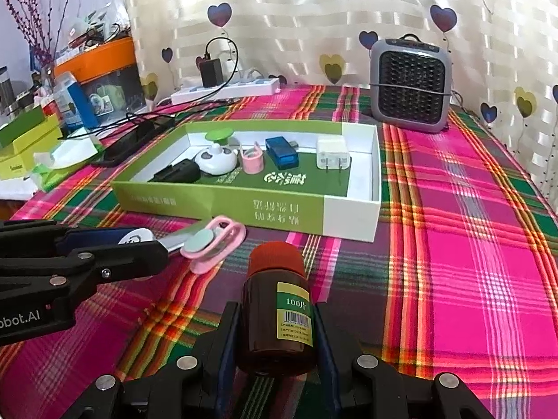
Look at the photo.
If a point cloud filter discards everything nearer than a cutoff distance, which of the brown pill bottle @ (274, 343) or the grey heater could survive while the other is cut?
The grey heater
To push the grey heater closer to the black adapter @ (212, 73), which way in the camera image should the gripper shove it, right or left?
Left
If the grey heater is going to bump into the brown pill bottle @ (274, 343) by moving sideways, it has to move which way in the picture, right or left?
Left
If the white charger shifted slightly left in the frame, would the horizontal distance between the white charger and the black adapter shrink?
Yes
